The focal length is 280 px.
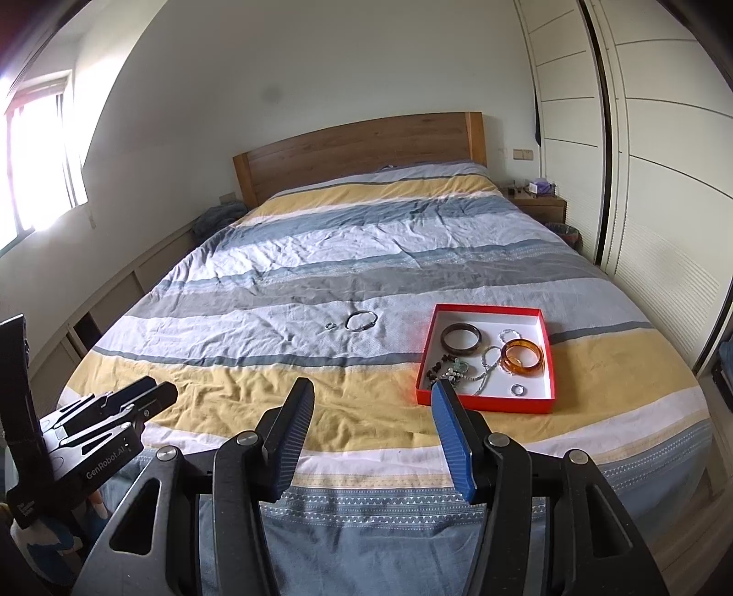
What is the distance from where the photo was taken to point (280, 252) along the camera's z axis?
3.370 ft

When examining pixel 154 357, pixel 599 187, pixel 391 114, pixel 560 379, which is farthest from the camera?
pixel 391 114

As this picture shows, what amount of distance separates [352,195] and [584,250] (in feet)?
4.862

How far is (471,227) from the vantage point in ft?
3.124

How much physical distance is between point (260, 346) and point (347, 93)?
6.127ft

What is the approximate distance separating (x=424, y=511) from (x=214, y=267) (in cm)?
112.7

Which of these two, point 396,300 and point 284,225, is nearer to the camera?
point 396,300

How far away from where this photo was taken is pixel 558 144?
136.5 centimetres

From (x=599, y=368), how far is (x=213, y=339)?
0.805 meters

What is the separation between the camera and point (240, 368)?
1.684 feet

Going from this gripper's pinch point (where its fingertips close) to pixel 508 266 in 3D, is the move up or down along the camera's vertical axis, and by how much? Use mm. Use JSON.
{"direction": "up", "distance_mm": 158}

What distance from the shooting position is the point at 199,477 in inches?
2.46

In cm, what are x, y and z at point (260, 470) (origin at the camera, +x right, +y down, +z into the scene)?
(-3.3, 4.7, 7.0)

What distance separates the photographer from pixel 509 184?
181.6 centimetres

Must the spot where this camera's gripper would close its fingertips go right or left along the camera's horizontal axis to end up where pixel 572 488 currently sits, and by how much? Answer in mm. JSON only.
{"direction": "right", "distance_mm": 56}

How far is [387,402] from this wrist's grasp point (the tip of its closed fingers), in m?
0.297

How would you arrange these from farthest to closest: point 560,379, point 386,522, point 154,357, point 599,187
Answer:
point 599,187 → point 154,357 → point 560,379 → point 386,522

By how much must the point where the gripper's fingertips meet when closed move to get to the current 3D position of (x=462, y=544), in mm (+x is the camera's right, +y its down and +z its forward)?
(92, 208, 82)

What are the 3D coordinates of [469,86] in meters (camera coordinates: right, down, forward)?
(0.676, -1.581, 1.427)

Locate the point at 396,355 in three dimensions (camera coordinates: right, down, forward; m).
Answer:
(0.041, 0.075, 0.485)

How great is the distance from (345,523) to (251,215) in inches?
69.10

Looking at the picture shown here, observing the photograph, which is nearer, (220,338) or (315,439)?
(315,439)

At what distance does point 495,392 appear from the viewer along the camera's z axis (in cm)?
38.8

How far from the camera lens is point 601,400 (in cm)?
30.8

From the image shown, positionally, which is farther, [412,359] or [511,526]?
[412,359]

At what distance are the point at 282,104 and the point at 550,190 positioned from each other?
2022mm

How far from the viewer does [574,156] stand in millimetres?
1229
